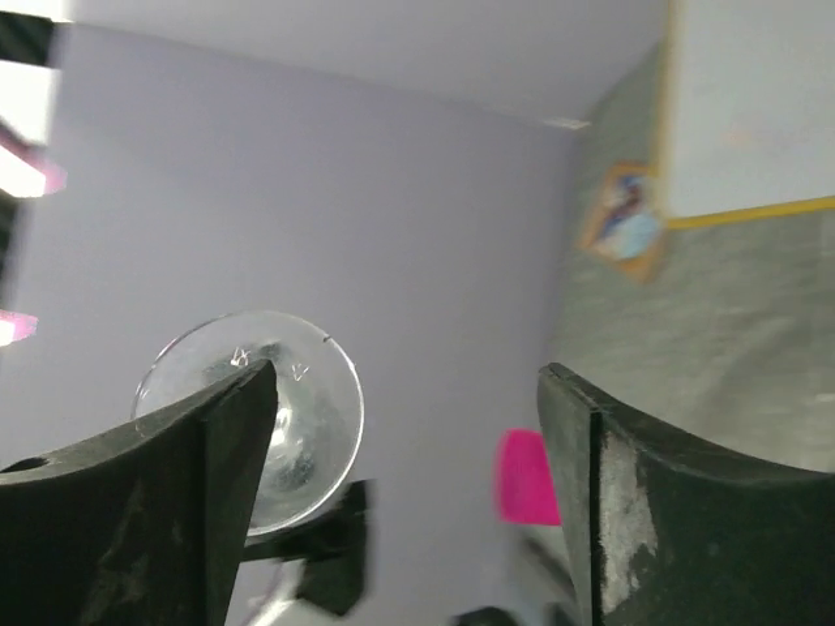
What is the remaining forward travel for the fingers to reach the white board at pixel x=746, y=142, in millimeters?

191 millimeters.

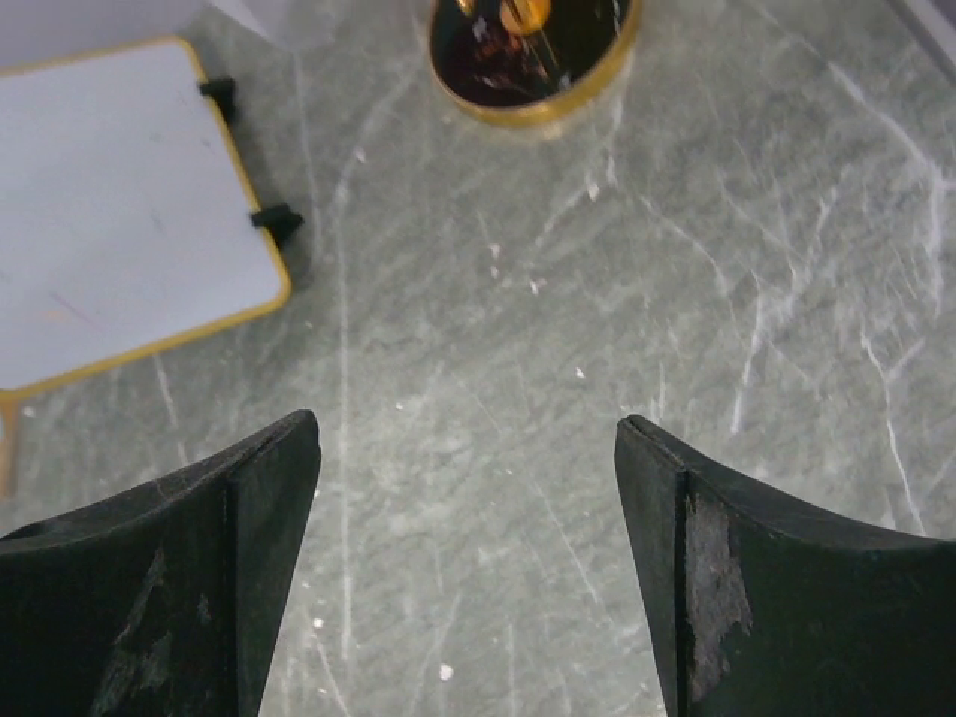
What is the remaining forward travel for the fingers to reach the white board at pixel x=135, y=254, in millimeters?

255 millimeters.

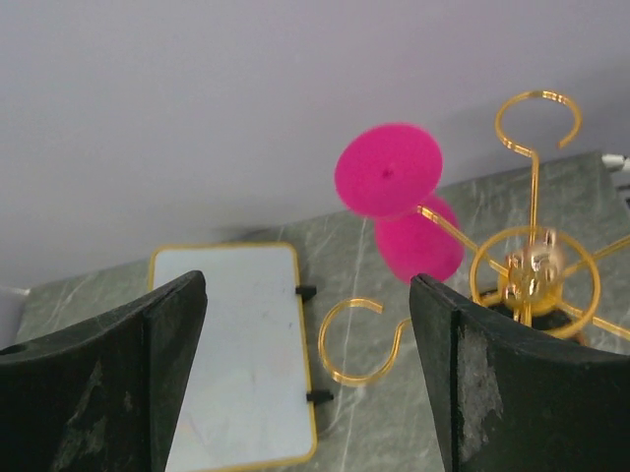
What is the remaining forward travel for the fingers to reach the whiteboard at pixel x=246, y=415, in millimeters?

47 millimeters.

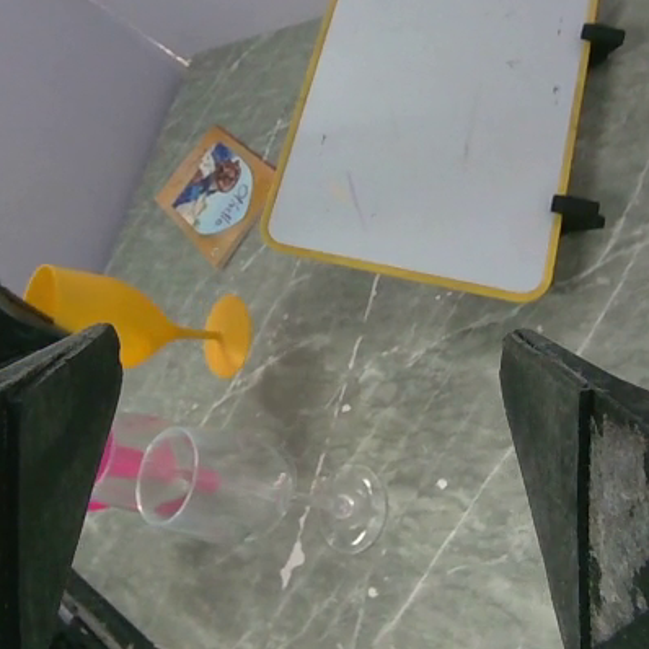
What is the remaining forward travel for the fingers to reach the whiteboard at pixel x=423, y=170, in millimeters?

271 millimeters.

